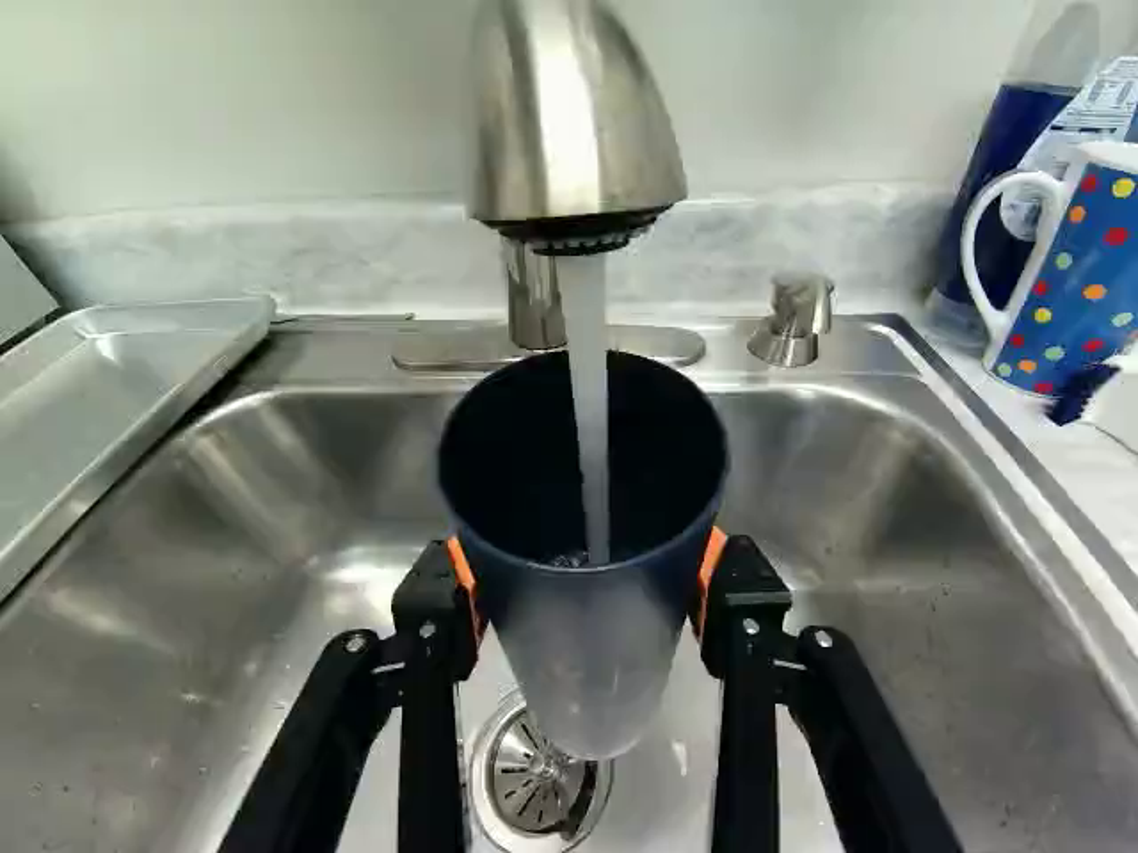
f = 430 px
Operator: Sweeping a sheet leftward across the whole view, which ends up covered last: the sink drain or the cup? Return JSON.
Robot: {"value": "the sink drain"}
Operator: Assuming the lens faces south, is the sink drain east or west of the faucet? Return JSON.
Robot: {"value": "east"}
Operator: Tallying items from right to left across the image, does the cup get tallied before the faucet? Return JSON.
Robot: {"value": "yes"}
